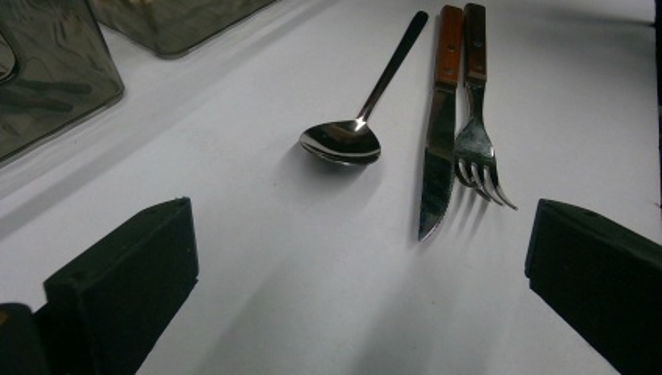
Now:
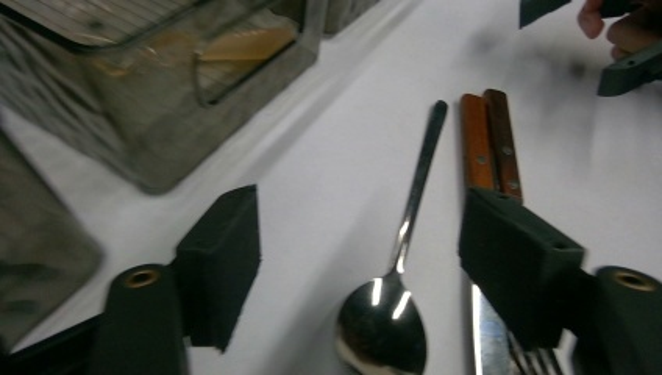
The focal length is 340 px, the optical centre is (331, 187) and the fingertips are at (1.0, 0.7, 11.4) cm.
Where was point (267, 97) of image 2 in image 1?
[266, 2]
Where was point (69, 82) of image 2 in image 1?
out of view
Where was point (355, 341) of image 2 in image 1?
[319, 138]
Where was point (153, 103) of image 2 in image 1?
out of view
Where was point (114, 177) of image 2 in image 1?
[136, 46]
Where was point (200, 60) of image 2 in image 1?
out of view
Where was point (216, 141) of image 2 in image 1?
[219, 28]
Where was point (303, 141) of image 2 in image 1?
[294, 33]
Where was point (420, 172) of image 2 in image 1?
[397, 57]
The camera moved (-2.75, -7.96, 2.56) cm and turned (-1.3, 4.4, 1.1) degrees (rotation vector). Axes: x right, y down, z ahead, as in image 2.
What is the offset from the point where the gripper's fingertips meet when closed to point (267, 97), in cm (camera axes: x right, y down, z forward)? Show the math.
In image 1: (266, 2)
Lens distortion: small
With the camera's turn undone = (266, 2) rotated by (1.3, -4.4, -1.1) degrees = (234, -10)
Shift in y = -10 − 97 = -107 px
Pixels from centre = -10 − 187 = -197 px
Depth = (focal length × move down − pixels from centre × move ahead) ÷ shift = (340 × (-7.96) − (-197) × 2.56) ÷ (-107) = (-2706.4 − (-504.32)) ÷ (-107) = -2202.08 ÷ (-107) = 20.6 cm
Right of the camera = (x − centre x) × depth ÷ focal length = (267 − 331) × 20.6 ÷ 340 = -3.9 cm
Down from the camera = (y − centre y) × depth ÷ focal length = (97 − 187) × 20.6 ÷ 340 = -5.5 cm
Offset = (right, down, depth) − fingertips = (-3.9, -5.5, 20.6) − (1.0, 0.7, 11.4) = (-4.9, -6.2, 9.2) cm
Between the fingers? no
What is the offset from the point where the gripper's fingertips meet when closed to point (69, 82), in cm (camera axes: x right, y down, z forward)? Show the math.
In image 1: out of view, so can't triangulate
Estimated depth ≈ 11.1 cm
Right of the camera = (x − centre x) × depth ÷ focal length = (69 − 331) × 11.1 ÷ 340 = -8.6 cm
Down from the camera = (y − centre y) × depth ÷ focal length = (82 − 187) × 11.1 ÷ 340 = -3.4 cm
Offset = (right, down, depth) − fingertips = (-8.6, -3.4, 11.1) − (1.0, 0.7, 11.4) = (-9.6, -4.1, -0.3) cm
Between the fingers? no
